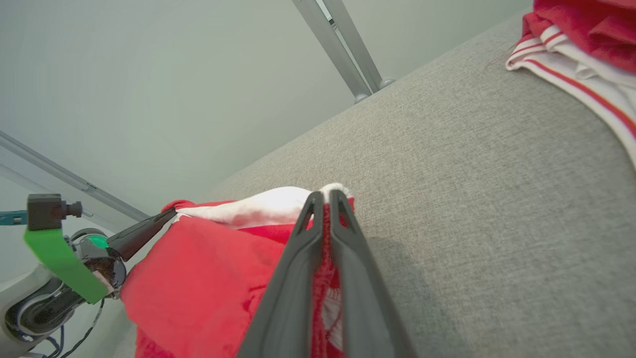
- What's the camera's distance to point (121,93)?
A: 62.1 cm B: 32.2 cm C: 119.9 cm D: 231.3 cm
- A: 62.1 cm
- Tell me how far it is between point (459,296) and point (426,278).
A: 3.6 cm B: 1.6 cm
- B: 1.6 cm
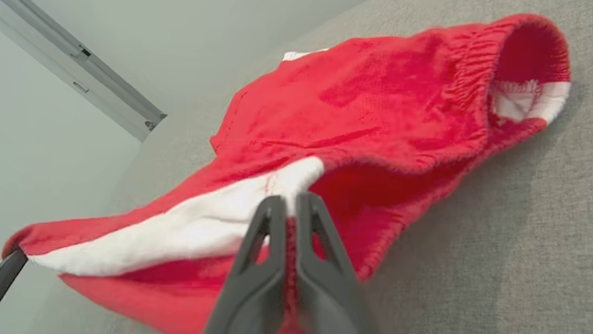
- What's the camera's distance to point (240,11)?
A: 87.2 cm B: 177.1 cm C: 359.6 cm D: 43.0 cm
- A: 87.2 cm
- Tell me how far it is between point (64,303) and point (180,48).
A: 69.1 cm B: 124.5 cm
- A: 69.1 cm
